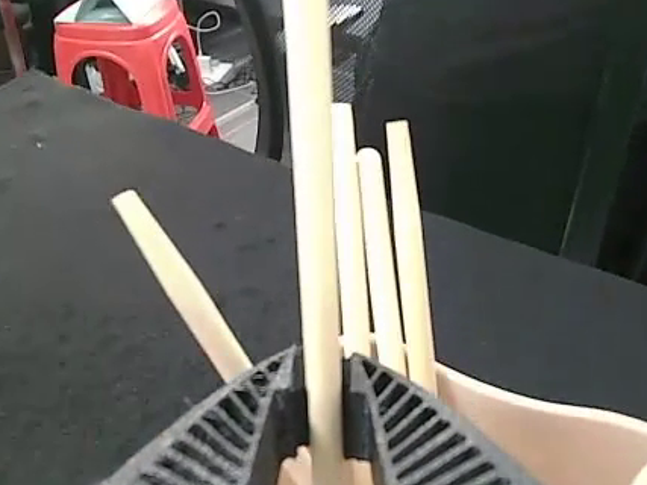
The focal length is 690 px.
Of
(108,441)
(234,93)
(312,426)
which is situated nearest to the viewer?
(312,426)

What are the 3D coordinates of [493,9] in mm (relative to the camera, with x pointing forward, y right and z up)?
(589, 146, 201)

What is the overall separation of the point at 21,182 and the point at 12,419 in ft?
0.67

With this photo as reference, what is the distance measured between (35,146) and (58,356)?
220 millimetres

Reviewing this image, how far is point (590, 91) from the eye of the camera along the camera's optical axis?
0.59 meters

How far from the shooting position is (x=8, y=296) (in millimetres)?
398

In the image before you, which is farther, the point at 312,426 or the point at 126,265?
the point at 126,265

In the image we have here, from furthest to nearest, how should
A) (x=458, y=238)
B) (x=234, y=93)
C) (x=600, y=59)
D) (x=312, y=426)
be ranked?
(x=234, y=93)
(x=600, y=59)
(x=458, y=238)
(x=312, y=426)

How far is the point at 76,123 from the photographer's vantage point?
1.786ft

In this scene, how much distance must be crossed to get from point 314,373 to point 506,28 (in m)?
0.54

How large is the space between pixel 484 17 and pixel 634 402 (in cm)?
39.3

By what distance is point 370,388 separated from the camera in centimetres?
11.8

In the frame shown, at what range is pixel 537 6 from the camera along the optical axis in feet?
1.87

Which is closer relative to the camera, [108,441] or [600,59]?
[108,441]

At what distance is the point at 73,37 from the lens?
1.51m

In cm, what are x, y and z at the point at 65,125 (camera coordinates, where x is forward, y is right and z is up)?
(54.3, -19.7, 9.0)

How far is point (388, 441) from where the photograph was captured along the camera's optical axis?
103 mm

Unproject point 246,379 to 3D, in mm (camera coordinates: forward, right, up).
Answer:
(118, -13, -23)

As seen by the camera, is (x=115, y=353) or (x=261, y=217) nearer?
(x=115, y=353)

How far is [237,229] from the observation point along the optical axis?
430mm

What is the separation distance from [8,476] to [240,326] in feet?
0.41

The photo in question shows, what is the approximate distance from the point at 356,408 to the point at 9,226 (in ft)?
1.27

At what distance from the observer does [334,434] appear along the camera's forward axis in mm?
127
